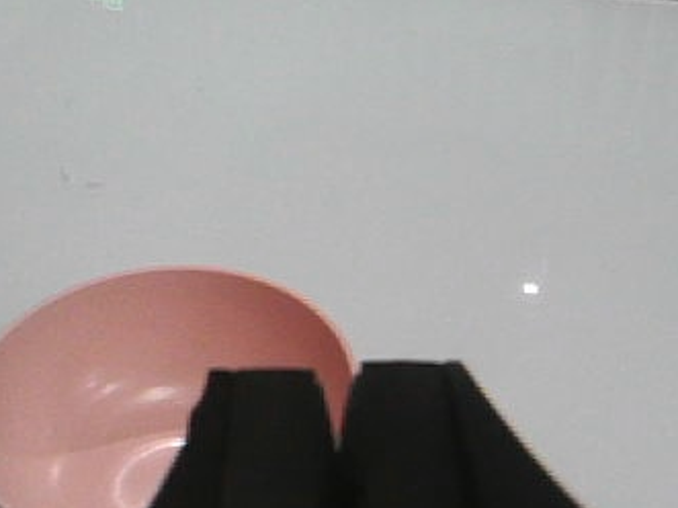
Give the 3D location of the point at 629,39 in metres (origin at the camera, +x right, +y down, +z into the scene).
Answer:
(0.221, -0.163, 0.758)

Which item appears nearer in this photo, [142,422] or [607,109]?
[142,422]

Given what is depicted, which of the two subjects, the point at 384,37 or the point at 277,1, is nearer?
the point at 384,37

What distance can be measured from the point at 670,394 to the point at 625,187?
6.80 inches

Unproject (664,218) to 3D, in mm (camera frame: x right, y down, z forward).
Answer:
(179, -20, 554)

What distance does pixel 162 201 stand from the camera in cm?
55.6

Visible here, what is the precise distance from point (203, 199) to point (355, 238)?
0.092 metres

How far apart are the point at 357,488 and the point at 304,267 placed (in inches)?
16.08

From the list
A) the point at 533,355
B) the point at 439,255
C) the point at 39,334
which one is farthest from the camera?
the point at 439,255

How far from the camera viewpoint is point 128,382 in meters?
0.410

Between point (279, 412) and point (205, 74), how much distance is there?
61.0cm

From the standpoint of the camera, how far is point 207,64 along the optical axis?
707mm

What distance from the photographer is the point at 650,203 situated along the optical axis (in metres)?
0.566

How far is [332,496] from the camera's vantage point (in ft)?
0.330

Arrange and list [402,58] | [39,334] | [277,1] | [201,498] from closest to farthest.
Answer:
[201,498] → [39,334] → [402,58] → [277,1]

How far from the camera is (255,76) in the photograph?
2.272 feet

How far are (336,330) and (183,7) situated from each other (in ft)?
1.629

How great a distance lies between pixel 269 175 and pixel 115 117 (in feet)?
0.403

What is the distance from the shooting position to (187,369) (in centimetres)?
41.6

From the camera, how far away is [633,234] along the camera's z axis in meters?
0.540

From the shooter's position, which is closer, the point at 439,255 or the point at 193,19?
the point at 439,255

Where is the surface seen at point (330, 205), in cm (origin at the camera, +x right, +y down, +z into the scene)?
(-0.5, -2.7, 55.6)

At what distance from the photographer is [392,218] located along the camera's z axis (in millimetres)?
548
